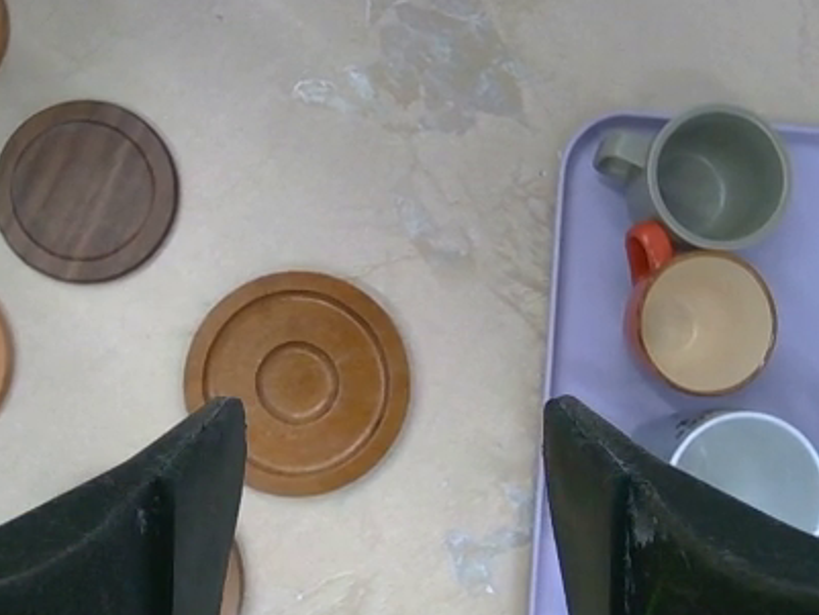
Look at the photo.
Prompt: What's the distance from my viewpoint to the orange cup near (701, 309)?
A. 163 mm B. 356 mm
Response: B.

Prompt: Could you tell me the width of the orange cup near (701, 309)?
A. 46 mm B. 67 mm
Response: B.

